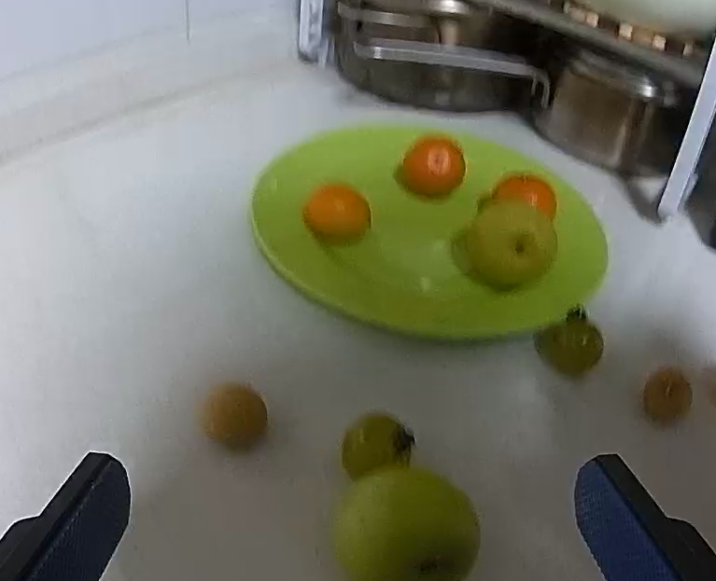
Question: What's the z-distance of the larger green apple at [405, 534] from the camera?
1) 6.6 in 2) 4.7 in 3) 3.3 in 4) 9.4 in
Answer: 1

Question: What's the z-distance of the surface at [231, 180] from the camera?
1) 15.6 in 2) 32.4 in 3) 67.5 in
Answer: 1

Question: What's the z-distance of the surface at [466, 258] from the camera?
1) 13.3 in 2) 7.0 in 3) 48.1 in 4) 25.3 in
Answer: 1

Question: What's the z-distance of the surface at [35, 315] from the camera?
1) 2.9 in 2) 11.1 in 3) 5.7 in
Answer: 2

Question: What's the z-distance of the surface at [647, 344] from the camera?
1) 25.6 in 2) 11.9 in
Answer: 2

